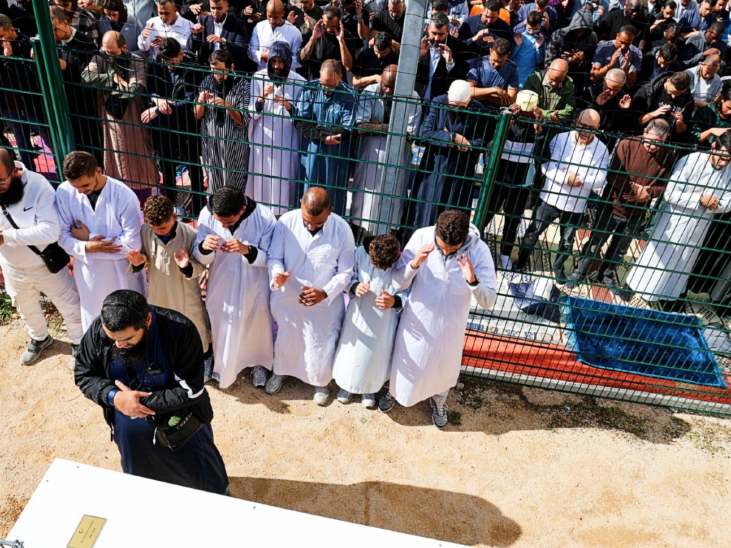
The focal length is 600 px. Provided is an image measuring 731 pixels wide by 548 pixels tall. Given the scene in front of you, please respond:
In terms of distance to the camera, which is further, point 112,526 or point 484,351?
point 484,351

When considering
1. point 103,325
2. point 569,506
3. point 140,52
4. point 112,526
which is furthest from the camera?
point 140,52

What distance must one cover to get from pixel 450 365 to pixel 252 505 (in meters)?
2.28

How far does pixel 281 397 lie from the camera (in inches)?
191

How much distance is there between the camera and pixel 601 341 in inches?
208

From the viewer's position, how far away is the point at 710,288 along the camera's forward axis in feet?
19.5

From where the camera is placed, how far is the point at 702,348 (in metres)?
4.94

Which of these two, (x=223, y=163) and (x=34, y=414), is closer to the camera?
(x=34, y=414)

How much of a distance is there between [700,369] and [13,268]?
18.6 feet

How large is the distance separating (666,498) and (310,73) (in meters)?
5.71

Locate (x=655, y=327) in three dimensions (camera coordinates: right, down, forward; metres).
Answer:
(2.70, 0.50, 5.51)

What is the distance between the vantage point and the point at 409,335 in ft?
14.3

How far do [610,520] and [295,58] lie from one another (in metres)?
6.04

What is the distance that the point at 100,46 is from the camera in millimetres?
6537

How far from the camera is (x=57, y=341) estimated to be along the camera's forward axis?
5.14m

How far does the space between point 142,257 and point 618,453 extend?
12.6 feet

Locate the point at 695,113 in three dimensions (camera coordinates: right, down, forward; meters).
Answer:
(3.66, -1.79, 6.56)

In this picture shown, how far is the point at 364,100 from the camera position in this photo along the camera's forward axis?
443cm

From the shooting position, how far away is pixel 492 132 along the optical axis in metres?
5.69

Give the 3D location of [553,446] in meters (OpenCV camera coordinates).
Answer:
(1.46, 1.34, 4.62)

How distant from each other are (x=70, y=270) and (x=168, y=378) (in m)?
2.33

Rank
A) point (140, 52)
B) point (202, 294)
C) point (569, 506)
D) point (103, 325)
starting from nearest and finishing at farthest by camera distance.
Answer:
point (103, 325)
point (569, 506)
point (202, 294)
point (140, 52)

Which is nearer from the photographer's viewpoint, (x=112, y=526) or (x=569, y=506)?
(x=112, y=526)
